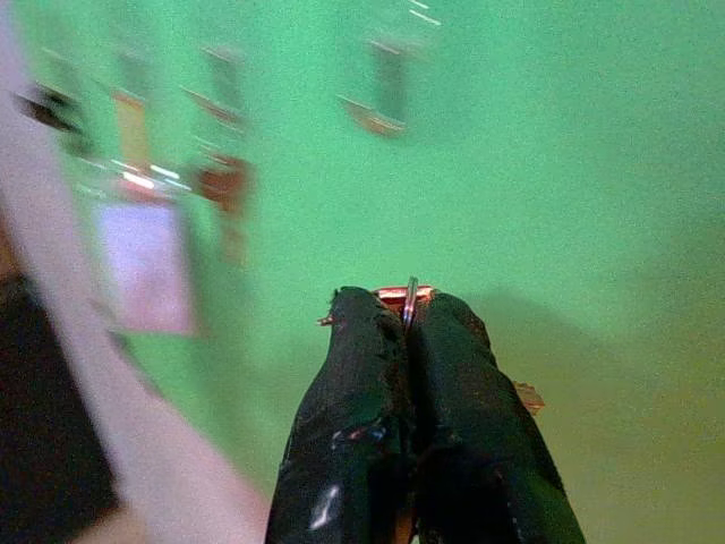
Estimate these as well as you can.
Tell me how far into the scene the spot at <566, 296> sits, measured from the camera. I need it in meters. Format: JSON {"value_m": 0.11}
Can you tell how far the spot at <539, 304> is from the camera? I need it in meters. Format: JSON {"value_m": 0.11}
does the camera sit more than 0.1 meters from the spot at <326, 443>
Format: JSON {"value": false}
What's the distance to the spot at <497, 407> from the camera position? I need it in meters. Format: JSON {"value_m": 0.07}
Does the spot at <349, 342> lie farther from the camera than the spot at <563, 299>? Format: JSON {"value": false}
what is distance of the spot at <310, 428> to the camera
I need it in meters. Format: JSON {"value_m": 0.06}
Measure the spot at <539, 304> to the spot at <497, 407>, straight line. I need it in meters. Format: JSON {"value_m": 0.06}
